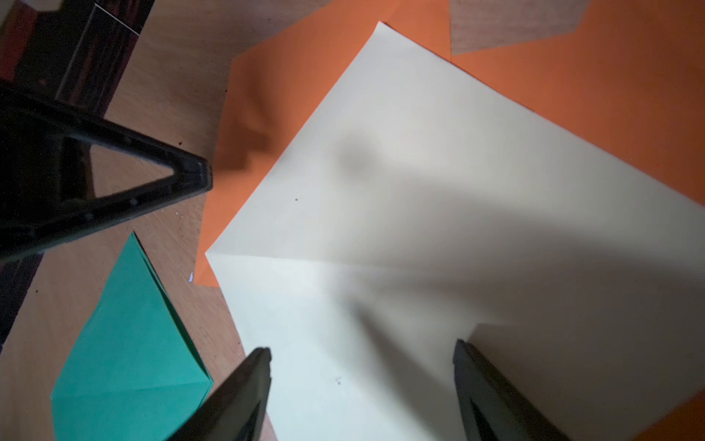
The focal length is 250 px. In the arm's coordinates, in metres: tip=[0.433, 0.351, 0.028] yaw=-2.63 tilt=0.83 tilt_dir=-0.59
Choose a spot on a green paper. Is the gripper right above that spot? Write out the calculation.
Green paper: at (133, 383)
Spot straight below the gripper: (377, 348)
Offset right in the image ≈ -0.213 m
Offset up in the image ≈ -0.044 m
Image right, in the arm's axes = (cos(yaw), sin(yaw)) = (cos(-2.63), sin(-2.63)) = (-0.872, -0.490)
Image up, in the arm's axes = (-sin(yaw), cos(yaw)) = (0.490, -0.872)
Move = offset right × image right + offset up × image up = -0.213 × (-0.872, -0.490) + (-0.044) × (0.490, -0.872) = (0.164, 0.143) m
New position = tip + move = (0.433, 0.351) + (0.164, 0.143) = (0.597, 0.494) m
Length of the move = √(0.164² + 0.143²) = 0.218 m
Lined up (within 0.02 m)? 0.218 ≥ 0.02, so no
